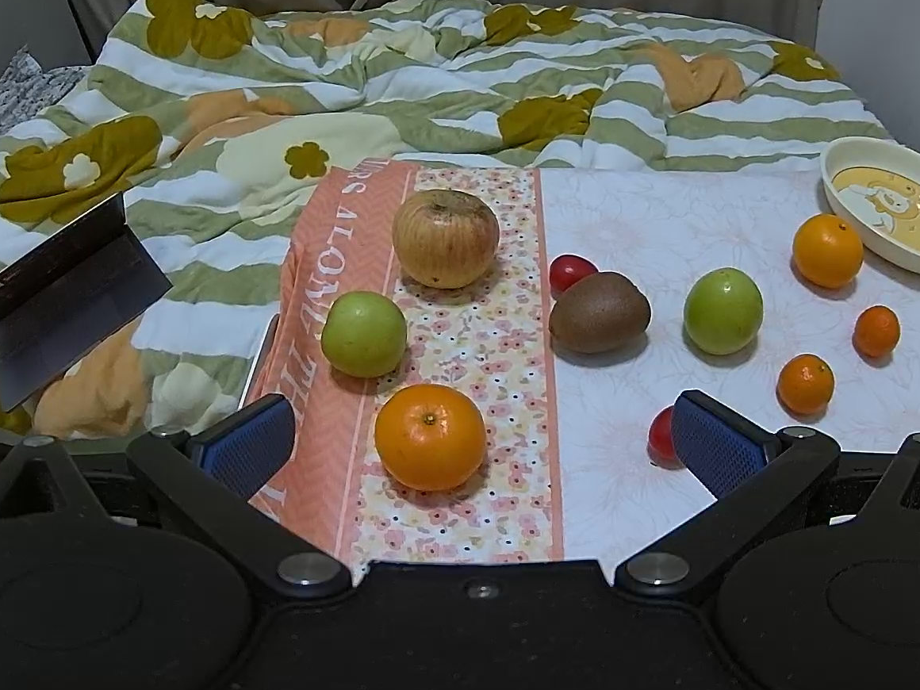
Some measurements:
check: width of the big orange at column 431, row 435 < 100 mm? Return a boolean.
True
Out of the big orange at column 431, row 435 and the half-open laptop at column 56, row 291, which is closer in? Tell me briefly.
That's the big orange.
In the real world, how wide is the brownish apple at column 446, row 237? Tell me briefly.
I'd say 71 mm.
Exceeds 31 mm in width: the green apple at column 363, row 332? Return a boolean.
True
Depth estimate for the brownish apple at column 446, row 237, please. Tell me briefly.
It's about 376 mm away.
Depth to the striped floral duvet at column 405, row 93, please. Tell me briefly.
Around 1019 mm.
